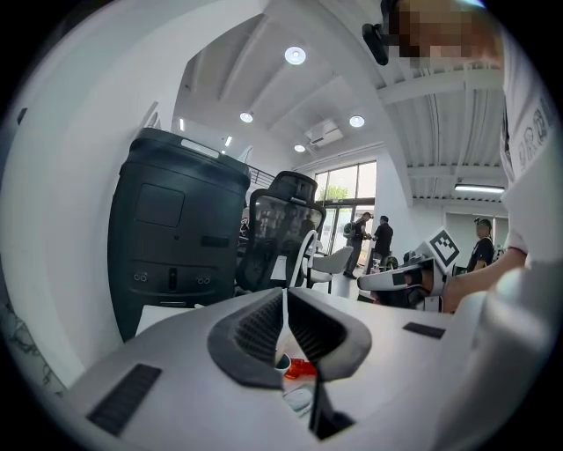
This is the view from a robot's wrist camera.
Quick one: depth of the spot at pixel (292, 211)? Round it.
~31 in
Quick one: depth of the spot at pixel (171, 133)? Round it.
~11 in
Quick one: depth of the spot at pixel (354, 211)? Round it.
~188 in
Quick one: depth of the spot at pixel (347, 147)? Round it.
~180 in
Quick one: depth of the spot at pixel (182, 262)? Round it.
~15 in
